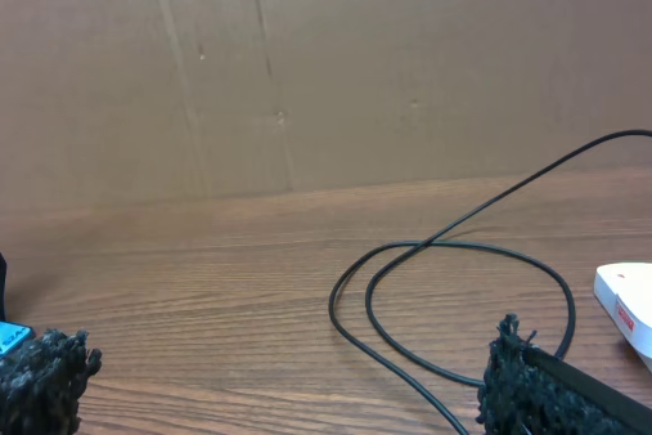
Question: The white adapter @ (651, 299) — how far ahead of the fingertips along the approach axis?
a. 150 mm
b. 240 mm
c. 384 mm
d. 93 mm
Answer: a. 150 mm

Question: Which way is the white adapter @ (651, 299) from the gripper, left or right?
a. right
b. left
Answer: a. right

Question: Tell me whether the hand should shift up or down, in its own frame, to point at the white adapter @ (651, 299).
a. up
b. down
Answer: b. down

